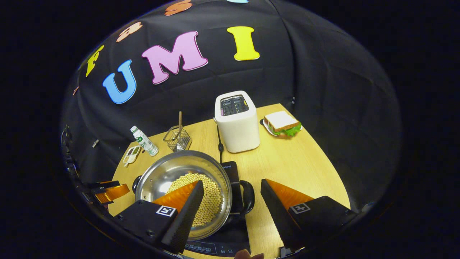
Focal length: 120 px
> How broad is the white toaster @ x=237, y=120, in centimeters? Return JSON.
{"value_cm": 11.8}
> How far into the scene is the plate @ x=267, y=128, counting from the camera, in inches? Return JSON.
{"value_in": 17.9}
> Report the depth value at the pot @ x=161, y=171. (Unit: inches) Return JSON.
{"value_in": 11.4}
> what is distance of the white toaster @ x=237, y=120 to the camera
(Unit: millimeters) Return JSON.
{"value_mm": 316}
